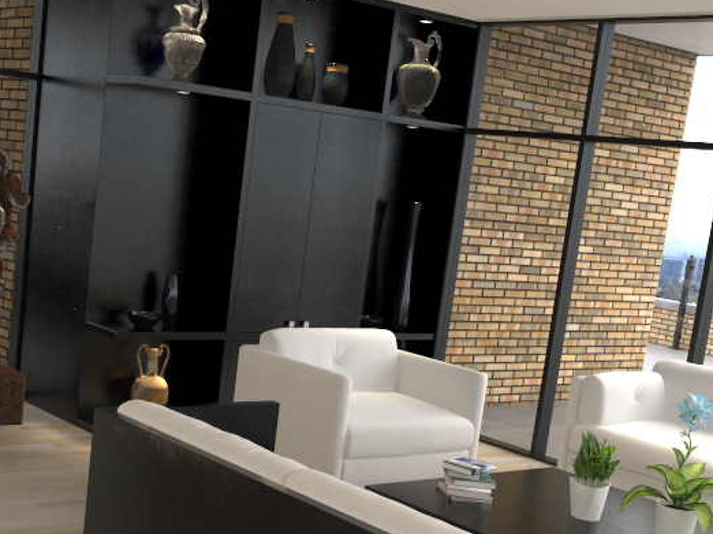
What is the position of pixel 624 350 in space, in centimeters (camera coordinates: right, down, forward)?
(160, 51, 739)

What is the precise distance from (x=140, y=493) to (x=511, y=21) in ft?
16.6

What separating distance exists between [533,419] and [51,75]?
12.2 ft

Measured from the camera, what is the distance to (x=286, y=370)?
5.82 metres

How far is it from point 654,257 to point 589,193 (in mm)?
627

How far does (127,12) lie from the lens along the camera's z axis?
22.7ft

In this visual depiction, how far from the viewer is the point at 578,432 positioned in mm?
6407

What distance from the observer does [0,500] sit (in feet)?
17.7

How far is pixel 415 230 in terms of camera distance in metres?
8.38

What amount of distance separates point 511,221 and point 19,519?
410 cm

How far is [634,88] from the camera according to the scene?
24.5 ft

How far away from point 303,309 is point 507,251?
56.8 inches

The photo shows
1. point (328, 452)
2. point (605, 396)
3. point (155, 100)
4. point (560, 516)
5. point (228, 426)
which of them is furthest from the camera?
point (155, 100)

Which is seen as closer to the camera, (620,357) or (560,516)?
(560,516)

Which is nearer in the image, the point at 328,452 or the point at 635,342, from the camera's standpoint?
the point at 328,452

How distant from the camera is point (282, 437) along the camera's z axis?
5.83m

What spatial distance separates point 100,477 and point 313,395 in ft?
5.51

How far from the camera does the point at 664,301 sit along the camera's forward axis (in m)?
7.21

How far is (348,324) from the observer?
7.91 m

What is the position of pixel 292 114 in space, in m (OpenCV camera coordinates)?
(-0.39, -0.91, 7.37)

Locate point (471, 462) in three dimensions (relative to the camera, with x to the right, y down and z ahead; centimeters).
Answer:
(50, 84, 520)

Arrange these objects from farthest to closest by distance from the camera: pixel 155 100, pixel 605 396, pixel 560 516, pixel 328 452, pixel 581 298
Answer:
pixel 581 298, pixel 155 100, pixel 605 396, pixel 328 452, pixel 560 516

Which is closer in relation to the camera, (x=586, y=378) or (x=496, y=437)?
(x=586, y=378)
